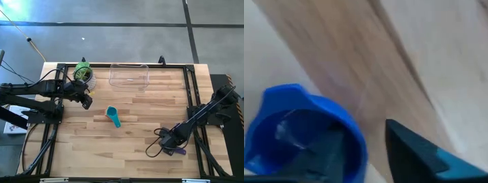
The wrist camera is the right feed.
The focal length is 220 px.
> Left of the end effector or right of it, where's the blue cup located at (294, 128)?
left
